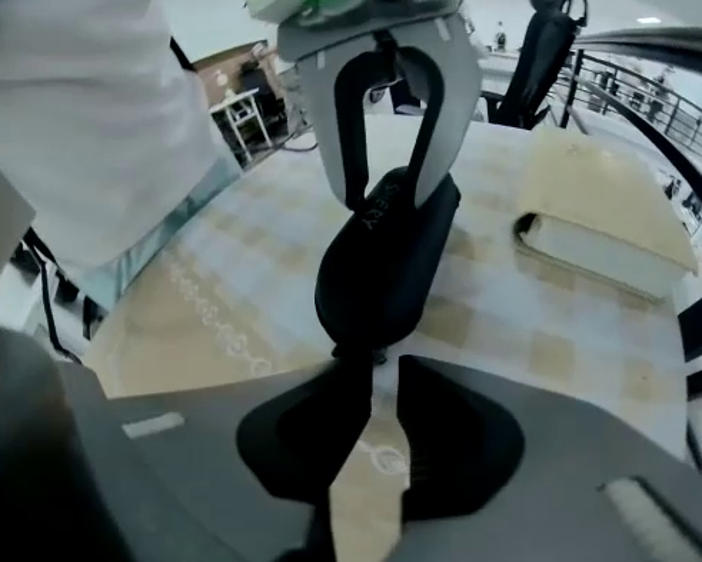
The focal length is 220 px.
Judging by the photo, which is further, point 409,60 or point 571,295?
point 571,295

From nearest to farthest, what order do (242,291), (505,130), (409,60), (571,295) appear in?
1. (409,60)
2. (571,295)
3. (242,291)
4. (505,130)

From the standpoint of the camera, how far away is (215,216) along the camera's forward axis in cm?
28.8

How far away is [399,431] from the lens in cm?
10.7

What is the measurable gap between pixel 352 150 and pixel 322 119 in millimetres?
25

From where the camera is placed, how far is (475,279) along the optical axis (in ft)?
0.461

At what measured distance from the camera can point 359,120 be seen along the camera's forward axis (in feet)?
0.361

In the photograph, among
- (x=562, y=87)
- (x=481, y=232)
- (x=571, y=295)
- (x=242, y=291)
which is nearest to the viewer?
(x=571, y=295)

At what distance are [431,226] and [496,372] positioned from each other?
98 millimetres

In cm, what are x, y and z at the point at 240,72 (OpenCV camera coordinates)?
(-188.2, -309.3, 231.6)

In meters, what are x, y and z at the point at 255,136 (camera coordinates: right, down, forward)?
(-1.510, -2.075, 2.727)

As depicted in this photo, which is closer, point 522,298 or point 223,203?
point 522,298

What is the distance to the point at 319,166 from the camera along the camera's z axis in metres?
0.294

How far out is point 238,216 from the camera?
269 mm

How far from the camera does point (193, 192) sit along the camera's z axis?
0.311 metres

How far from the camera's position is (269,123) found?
280.6 cm

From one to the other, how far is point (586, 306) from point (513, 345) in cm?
6.9

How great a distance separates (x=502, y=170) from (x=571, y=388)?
0.237 metres

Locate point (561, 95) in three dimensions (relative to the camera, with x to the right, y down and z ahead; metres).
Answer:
(1.256, -1.123, 0.630)

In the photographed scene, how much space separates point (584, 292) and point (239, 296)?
0.928 feet

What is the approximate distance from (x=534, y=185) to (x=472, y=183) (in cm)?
8.1

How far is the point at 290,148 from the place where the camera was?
0.369 m
